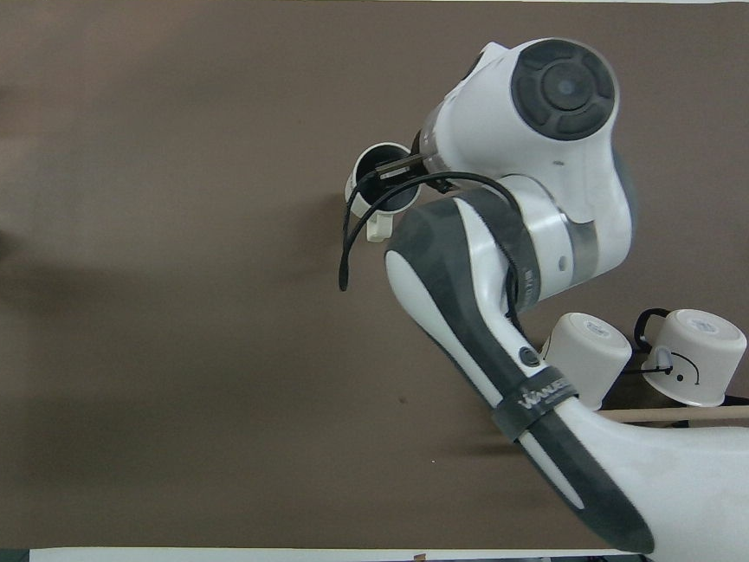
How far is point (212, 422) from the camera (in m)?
0.837
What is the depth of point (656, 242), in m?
0.851
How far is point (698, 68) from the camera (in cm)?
88.3
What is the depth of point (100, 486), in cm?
81.8
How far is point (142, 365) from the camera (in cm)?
84.2
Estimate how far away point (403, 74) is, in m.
0.884
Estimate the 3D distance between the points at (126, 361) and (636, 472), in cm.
66.7
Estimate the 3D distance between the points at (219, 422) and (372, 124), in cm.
48.4
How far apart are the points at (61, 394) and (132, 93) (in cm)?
44.7
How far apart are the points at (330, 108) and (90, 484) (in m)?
0.634
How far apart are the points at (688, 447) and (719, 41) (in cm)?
80.9
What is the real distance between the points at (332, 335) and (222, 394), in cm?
17.5
